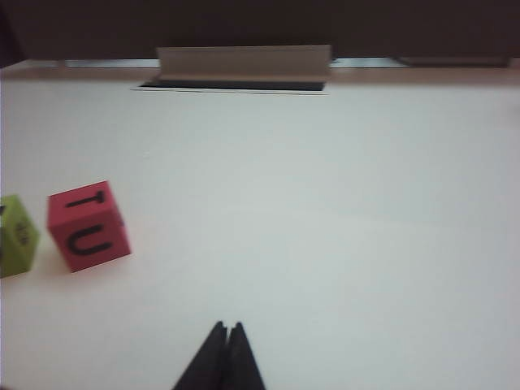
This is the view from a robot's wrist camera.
[request] Which way is the green block, left or right of the gripper jaws? Answer in JSON.
[reply] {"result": "left"}
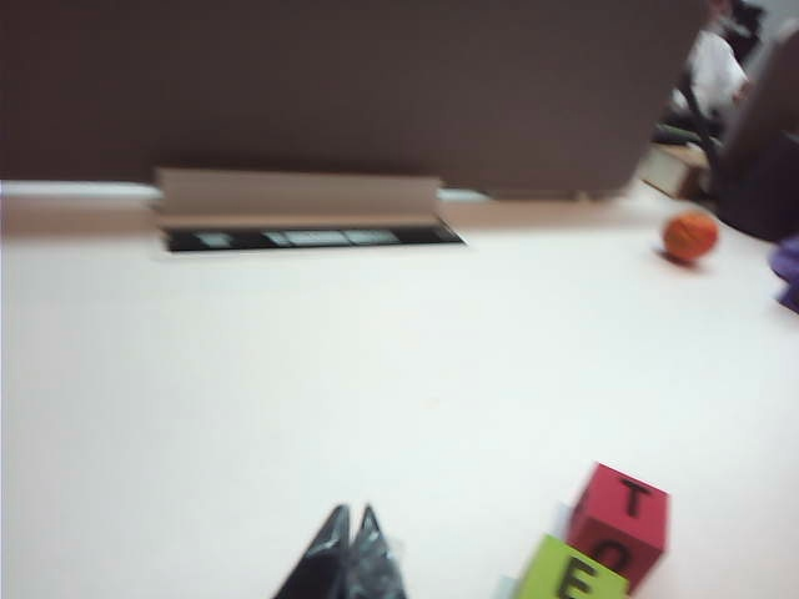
[request] Which way is the green block, left or right of the gripper jaws? Answer in JSON.
[reply] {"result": "right"}
